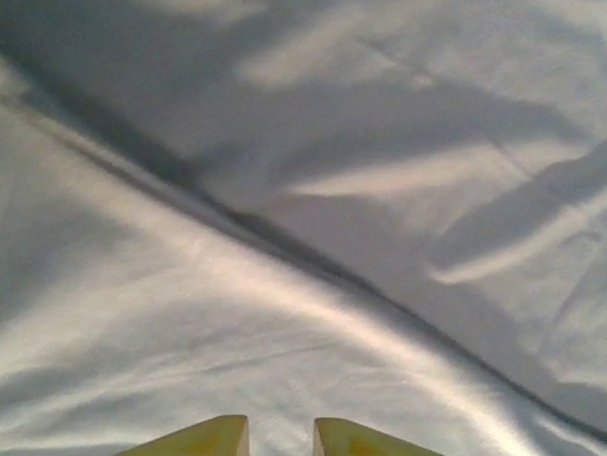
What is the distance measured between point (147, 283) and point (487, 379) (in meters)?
0.158

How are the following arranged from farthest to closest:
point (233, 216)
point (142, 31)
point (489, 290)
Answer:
point (489, 290), point (233, 216), point (142, 31)

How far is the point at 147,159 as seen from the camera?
0.139 metres

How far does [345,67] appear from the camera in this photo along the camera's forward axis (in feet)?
0.526

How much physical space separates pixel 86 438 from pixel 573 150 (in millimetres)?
198

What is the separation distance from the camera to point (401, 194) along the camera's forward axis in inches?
7.33

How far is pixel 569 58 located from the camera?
20.8 centimetres

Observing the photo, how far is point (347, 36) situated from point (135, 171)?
0.068 m

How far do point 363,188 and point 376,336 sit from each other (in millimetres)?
55

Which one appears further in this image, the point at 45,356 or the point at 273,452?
the point at 273,452

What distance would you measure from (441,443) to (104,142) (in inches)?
7.37

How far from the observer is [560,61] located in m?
0.206

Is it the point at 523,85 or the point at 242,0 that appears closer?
the point at 242,0

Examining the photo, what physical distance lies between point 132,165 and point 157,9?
36mm

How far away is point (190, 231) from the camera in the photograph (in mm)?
151

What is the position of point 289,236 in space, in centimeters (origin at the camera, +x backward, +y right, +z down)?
(-16.8, -0.4, 0.2)

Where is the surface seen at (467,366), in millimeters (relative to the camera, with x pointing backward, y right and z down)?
(-232, 65, 55)

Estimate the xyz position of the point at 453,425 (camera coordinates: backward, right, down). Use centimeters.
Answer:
(-24.3, 6.3, 8.3)

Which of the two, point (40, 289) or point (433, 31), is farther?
point (433, 31)

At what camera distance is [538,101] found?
206 millimetres

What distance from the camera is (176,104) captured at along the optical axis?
139mm

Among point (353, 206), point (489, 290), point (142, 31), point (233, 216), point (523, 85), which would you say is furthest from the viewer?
point (489, 290)

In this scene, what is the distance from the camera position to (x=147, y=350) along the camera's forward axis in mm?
155
